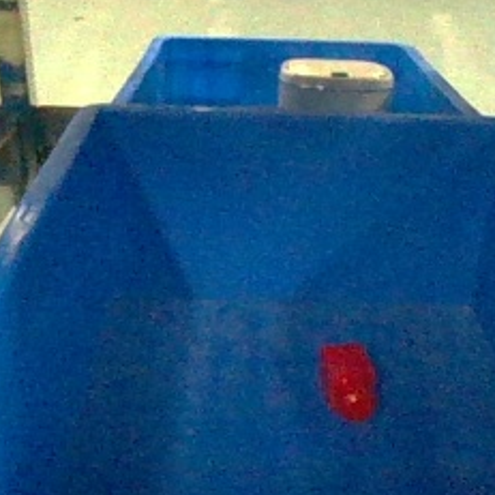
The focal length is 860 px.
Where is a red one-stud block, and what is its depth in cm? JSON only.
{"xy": [346, 367], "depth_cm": 60.2}
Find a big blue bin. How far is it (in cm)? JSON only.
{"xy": [151, 324], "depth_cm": 70.0}
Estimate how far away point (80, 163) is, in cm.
59.1
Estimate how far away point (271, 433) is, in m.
0.587
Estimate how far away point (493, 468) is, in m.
0.561
